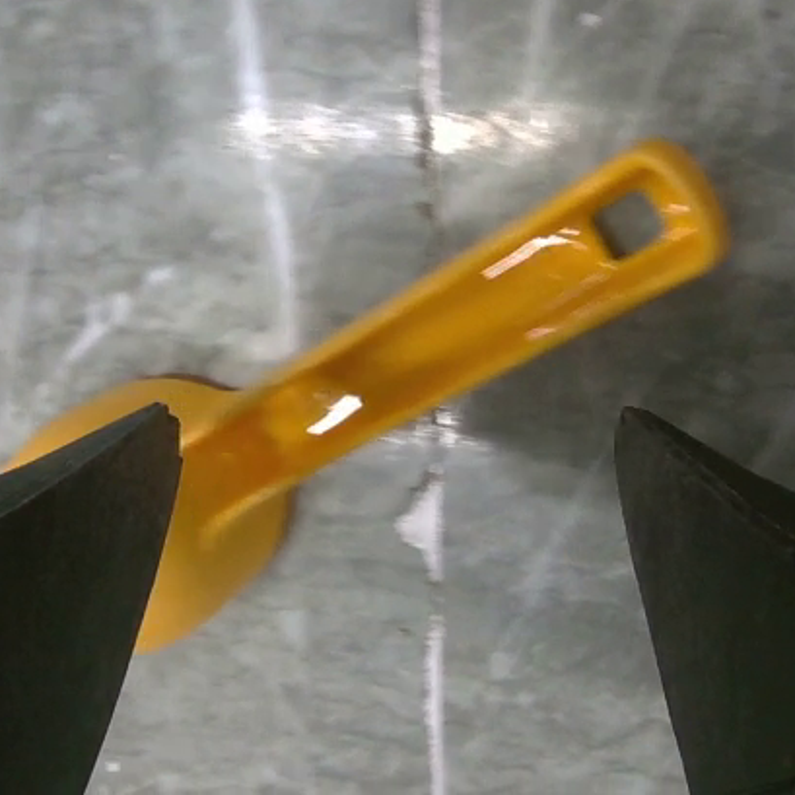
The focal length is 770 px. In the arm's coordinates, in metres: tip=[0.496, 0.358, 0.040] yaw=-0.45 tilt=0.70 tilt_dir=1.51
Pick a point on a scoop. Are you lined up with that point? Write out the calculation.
Scoop: at (549, 278)
Where the gripper would land, going straight down: (399, 415)
Gap right in the picture ≈ 0.028 m
Gap up in the picture ≈ 0.028 m
Picture right, in the arm's axes = (cos(yaw), sin(yaw)) = (cos(-0.45), sin(-0.45)) = (0.900, -0.435)
Picture up, in the arm's axes = (-sin(yaw), cos(yaw)) = (0.435, 0.900)
Move = gap right × picture right + gap up × picture up = 0.028 × (0.900, -0.435) + 0.028 × (0.435, 0.900) = (0.037, 0.013) m
New position = tip + move = (0.496, 0.358) + (0.037, 0.013) = (0.533, 0.371) m
Distance to move = √(0.037² + 0.013²) = 0.039 m
Lined up (within 0.02 m)? 0.039 ≥ 0.02, so no
